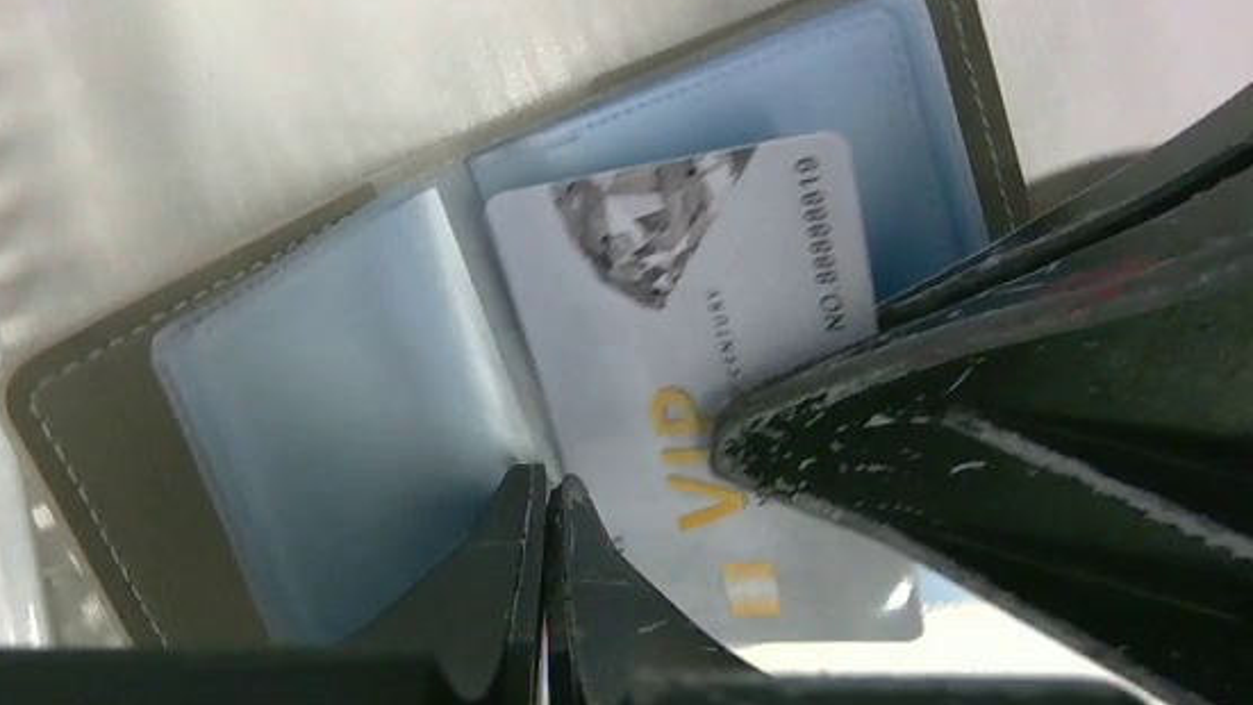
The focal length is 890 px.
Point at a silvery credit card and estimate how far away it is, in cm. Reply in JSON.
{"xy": [678, 280], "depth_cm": 13.5}
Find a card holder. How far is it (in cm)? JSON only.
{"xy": [198, 501], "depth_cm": 14.0}
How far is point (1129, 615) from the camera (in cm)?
11.0
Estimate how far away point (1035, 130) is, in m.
0.170
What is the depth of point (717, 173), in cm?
12.6
